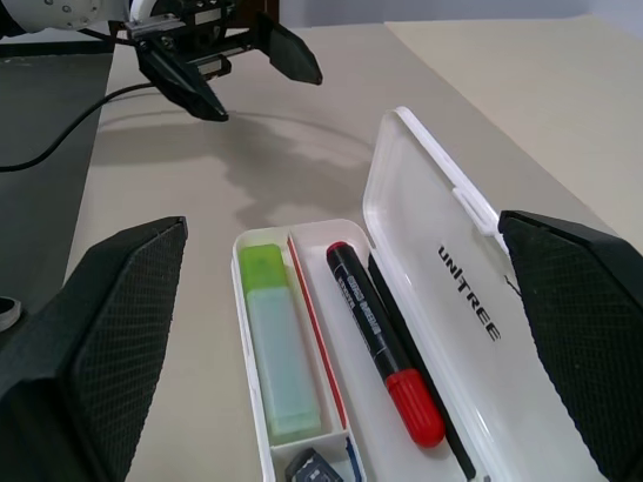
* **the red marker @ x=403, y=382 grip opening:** 15 millimetres.
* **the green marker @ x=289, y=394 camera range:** 218 millimetres.
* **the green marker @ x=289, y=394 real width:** 25 millimetres.
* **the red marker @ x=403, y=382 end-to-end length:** 122 millimetres.
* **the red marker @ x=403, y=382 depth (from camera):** 216 millimetres.
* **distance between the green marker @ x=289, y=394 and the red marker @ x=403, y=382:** 54 millimetres.
